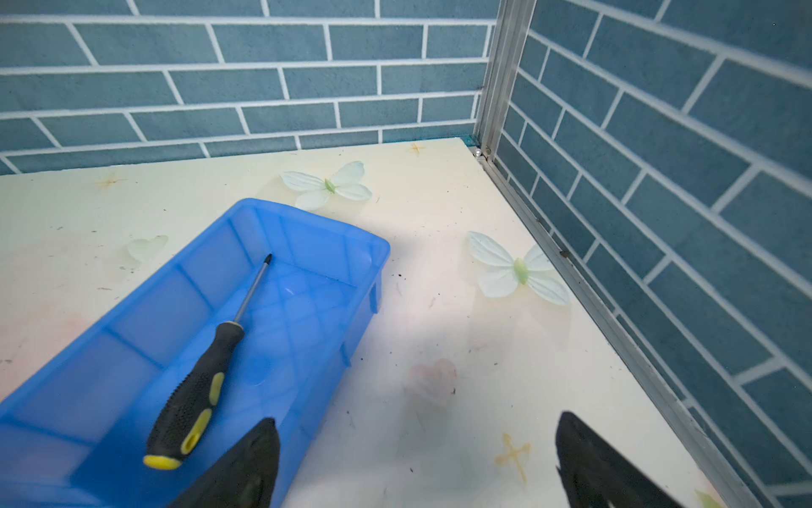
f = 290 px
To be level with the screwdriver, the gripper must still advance 4.8 cm.
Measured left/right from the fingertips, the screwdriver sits 13.3 cm left.
